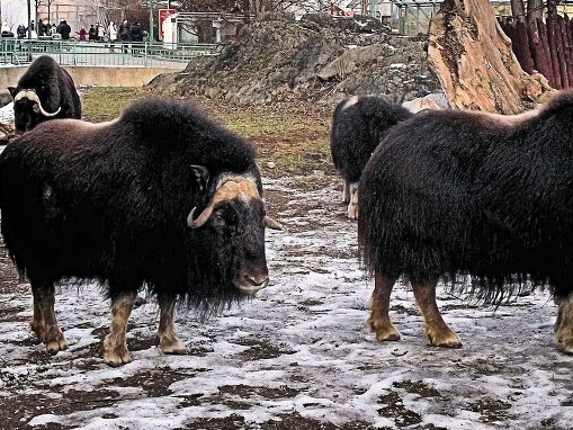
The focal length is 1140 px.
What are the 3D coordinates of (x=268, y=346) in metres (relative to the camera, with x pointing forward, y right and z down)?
(6.99, -0.11, 0.80)

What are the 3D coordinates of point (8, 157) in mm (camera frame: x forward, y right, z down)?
(7091, -1687, -350)

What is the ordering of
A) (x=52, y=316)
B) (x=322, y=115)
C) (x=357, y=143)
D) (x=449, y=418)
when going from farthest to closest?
(x=322, y=115) → (x=357, y=143) → (x=52, y=316) → (x=449, y=418)

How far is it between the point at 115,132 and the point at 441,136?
192 cm

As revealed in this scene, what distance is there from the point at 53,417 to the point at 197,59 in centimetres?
2717

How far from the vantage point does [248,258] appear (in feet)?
20.7

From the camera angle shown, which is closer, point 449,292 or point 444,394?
point 444,394

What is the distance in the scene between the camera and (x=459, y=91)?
14.5m

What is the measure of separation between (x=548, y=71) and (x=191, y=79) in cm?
1422

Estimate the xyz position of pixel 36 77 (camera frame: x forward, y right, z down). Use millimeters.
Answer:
(13587, -2902, -1603)

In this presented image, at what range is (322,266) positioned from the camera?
9.31 meters

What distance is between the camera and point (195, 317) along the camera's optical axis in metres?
7.77

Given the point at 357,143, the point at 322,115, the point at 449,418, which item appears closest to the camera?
the point at 449,418

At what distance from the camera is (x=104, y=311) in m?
7.92

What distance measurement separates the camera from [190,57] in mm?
42776

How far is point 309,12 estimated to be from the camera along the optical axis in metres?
33.0

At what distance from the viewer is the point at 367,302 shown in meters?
8.08

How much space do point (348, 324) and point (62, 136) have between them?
7.12 ft

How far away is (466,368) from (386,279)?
31.2 inches

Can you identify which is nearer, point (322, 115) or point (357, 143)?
point (357, 143)

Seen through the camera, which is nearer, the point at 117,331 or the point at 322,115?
the point at 117,331

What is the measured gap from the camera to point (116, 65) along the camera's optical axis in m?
40.5

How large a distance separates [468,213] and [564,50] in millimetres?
11013
